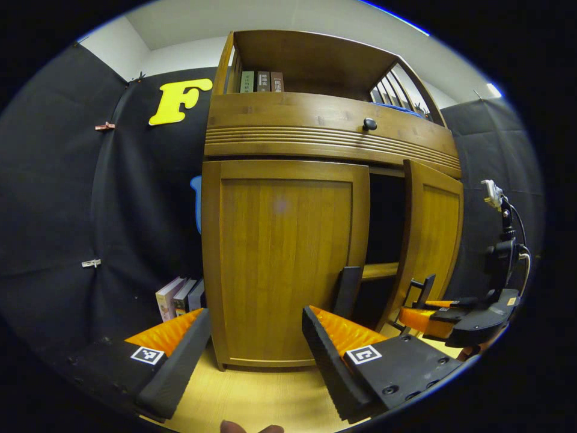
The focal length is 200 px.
Give me the depth of point [294, 240]. Reply in plain English.
In camera coordinates, point [294, 240] has a depth of 0.306 m.
How far away from the viewer does the wooden shoe cabinet seen at [329, 138] sit? Reply in plain English.
The distance from the camera to the wooden shoe cabinet seen at [329, 138] is 0.298 m.
Where along the depth axis is the flat black handle seen at [347, 291], counting from the camera? Reply in plain English.
The estimated depth of the flat black handle seen at [347, 291] from the camera is 0.300 m.
Tell me if point [306, 231] is farther away than point [100, 147].
no
The black knob seen at [369, 124] and point [192, 164]: which is further from the camera? Reply in plain English.
In terms of distance to the camera, between the black knob seen at [369, 124] and point [192, 164] the larger belongs to point [192, 164].
Estimate depth: point [181, 89]. Reply in plain English.
Looking through the camera, point [181, 89] is about 0.631 m away.
How far into the scene is point [288, 326], counting from the camera? Reply in plain English.
The image puts point [288, 326] at a depth of 0.319 m.
